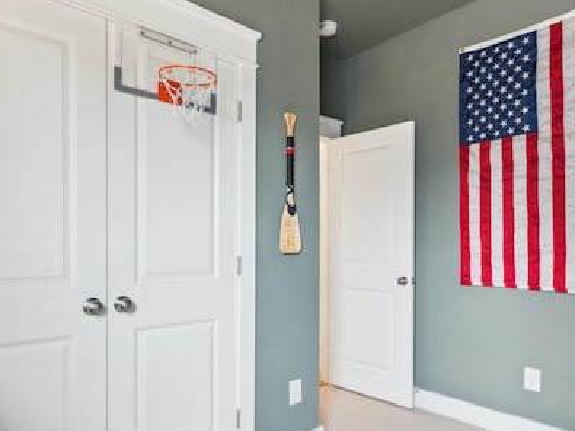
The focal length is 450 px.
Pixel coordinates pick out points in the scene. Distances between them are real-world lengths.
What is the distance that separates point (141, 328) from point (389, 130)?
2262mm

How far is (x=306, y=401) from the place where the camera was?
7.86 ft

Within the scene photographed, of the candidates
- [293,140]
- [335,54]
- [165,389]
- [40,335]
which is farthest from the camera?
[335,54]

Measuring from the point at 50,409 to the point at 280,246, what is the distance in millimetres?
1220

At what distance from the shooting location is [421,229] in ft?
10.7

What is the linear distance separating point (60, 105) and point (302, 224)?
49.7 inches

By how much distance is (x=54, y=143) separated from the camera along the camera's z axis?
1.62 metres

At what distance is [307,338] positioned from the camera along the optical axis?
243cm

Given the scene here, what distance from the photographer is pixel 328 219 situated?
372 cm

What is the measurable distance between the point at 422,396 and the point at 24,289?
2.64 meters

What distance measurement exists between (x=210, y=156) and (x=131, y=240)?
1.72ft

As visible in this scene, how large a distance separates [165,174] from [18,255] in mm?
626

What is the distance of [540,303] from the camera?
262 centimetres

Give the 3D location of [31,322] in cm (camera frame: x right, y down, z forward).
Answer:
(-88, 37, 153)

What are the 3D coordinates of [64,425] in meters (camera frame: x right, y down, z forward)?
(-0.80, 0.75, 1.57)

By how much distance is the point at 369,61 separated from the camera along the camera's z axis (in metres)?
3.65

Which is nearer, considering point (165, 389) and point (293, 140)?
point (165, 389)

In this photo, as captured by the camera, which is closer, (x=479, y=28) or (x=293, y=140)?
(x=293, y=140)

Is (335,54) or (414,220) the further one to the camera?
(335,54)

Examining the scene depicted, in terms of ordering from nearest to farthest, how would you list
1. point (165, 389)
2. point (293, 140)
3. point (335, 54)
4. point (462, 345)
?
point (165, 389) < point (293, 140) < point (462, 345) < point (335, 54)

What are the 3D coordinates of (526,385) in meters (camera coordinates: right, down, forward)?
(1.42, 1.01, 2.63)

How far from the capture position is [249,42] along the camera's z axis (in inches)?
87.5

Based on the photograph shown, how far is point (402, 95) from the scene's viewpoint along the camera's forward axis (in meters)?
3.41
